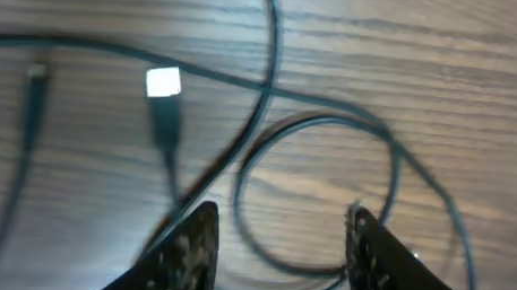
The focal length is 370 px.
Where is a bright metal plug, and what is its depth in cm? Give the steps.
Position in the image: (162, 84)
Endpoints: (146, 83), (180, 81)
Apparent span = √((180 - 146)² + (83 - 81)²) = 34 px
Real span ≈ 1.6 cm
Distance from the camera = focal length · real span / apparent span = 370 · 1.6 / 34 = 17.4 cm
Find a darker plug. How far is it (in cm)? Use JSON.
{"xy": [35, 75], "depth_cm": 16.7}
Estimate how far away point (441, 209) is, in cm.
26.1
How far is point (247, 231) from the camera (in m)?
0.22
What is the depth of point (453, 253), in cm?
27.4
